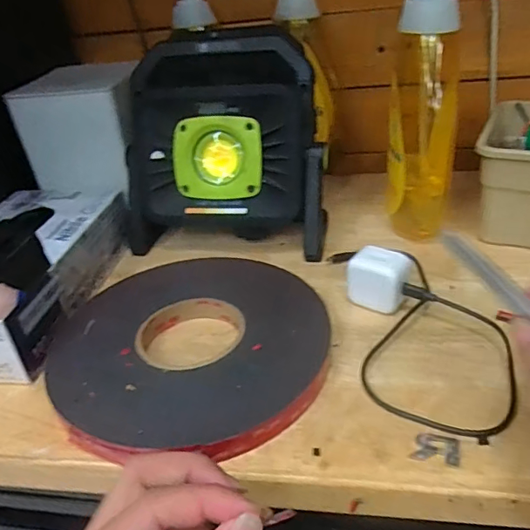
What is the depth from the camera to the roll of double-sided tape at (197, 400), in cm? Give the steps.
Opposite edges: (46, 358), (328, 358)
Real span parallel to the image plane ≈ 21.9 cm
Apparent span = 328 - 46 = 282 px
Focal length ≈ 490 px
Depth = focal length × real span / apparent span = 490 × 21.9 / 282 = 38.1 cm
